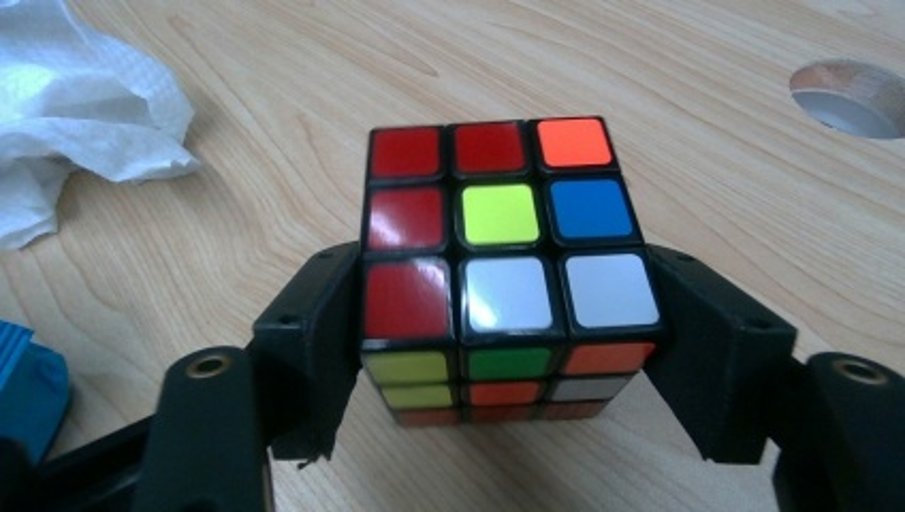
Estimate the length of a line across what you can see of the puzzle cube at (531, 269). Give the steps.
Physical span ≈ 4.7 cm
Opposite edges: (364, 277), (648, 264)
Span in the image = √((648 − 364)² + (277 − 264)²) = 284 px
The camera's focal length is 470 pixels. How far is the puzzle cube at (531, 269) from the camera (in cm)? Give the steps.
Depth = focal length × physical span ÷ span in the image = 470 × 4.7 ÷ 284 = 7.8 cm
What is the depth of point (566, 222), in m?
0.082
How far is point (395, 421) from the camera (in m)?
0.123
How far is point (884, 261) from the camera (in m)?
0.147
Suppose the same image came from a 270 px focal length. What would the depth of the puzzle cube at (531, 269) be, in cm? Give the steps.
Depth = focal length × physical span ÷ span in the image = 270 × 4.7 ÷ 284 = 4.5 cm
